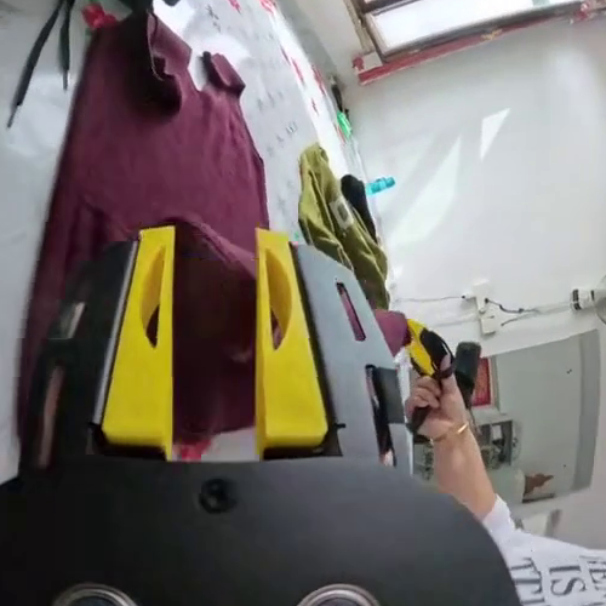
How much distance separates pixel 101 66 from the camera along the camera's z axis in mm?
285

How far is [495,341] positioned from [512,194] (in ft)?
3.05

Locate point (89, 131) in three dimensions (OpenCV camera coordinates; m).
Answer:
(-0.221, -0.176, 0.275)

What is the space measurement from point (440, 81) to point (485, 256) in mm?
1269

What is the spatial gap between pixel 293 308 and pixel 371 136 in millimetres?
2571

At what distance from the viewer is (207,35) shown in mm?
568

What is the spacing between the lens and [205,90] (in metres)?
0.52

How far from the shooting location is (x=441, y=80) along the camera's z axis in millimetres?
2059

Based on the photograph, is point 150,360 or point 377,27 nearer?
point 150,360

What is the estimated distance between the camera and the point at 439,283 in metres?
2.16

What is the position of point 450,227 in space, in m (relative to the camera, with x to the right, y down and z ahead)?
(0.989, -0.455, 2.147)

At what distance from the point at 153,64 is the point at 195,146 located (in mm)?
141

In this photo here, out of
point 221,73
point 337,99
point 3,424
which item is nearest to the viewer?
point 3,424

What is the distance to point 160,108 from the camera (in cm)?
38.2

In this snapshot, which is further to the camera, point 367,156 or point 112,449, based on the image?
point 367,156

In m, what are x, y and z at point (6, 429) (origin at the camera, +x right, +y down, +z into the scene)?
(-0.209, 0.110, 0.184)

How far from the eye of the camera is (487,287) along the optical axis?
2064mm

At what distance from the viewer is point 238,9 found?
77.9cm

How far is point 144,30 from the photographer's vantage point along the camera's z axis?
1.029 ft

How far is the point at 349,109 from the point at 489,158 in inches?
43.04

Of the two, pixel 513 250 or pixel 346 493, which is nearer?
pixel 346 493

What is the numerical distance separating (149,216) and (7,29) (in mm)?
264

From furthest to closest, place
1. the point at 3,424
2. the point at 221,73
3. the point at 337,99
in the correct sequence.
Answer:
the point at 337,99
the point at 221,73
the point at 3,424
